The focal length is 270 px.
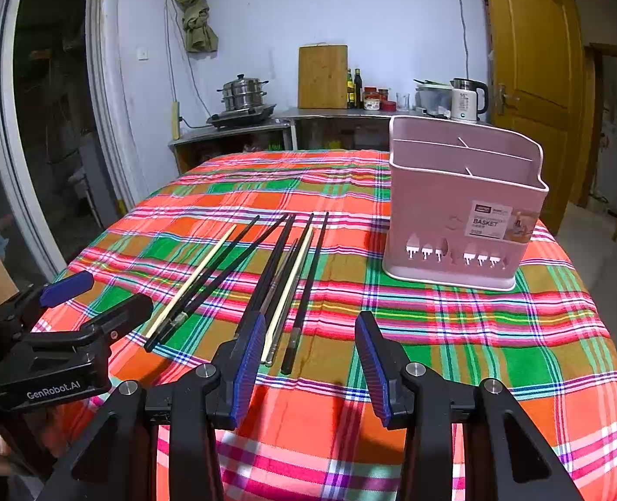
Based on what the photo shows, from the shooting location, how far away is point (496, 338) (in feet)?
0.56

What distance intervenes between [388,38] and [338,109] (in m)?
0.61

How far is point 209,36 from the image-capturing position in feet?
4.17

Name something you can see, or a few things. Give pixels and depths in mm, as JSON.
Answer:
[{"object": "pink utensil basket", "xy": [453, 208], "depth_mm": 191}]

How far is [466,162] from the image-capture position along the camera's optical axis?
203 millimetres

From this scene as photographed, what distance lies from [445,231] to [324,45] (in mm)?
1642

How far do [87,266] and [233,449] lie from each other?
35.3 centimetres

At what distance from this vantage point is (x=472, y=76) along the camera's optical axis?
1219mm

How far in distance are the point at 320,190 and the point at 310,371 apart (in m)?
0.30

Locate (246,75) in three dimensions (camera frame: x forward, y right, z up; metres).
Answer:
(1.479, -0.415, 1.165)

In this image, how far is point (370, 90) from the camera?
1.40 meters

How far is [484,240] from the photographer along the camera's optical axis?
0.20m

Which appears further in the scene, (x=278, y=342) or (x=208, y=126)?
(x=208, y=126)

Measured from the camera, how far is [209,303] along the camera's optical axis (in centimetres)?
24.0

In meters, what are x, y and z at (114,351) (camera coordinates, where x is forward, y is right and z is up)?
(0.186, -0.178, -0.093)

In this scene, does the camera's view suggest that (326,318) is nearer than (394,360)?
No

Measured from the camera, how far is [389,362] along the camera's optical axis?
0.261ft

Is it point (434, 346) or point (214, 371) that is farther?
point (434, 346)
